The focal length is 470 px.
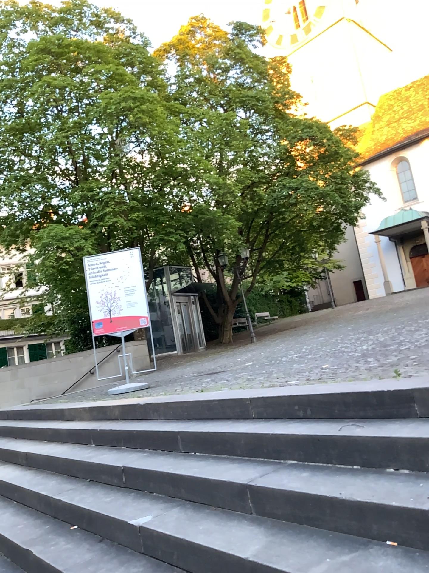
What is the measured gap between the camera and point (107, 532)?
2703 millimetres

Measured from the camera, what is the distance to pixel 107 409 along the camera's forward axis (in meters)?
4.57

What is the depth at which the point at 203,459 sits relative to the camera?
2867 mm

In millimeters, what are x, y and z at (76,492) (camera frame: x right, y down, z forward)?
(-971, 1496, 3328)

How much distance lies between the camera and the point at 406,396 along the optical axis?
235cm

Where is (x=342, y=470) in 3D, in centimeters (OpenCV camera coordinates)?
(58, 86, 214)

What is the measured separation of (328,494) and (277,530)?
295mm

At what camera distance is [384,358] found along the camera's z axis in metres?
3.96

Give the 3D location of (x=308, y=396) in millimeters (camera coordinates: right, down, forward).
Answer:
(571, 696, 2834)

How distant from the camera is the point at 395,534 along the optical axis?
1.70 m

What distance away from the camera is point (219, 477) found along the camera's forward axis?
8.18ft

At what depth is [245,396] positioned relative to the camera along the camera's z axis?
3.24m

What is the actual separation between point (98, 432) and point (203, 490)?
200 cm

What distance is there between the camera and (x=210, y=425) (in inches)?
130

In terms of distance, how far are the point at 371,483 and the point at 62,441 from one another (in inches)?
130
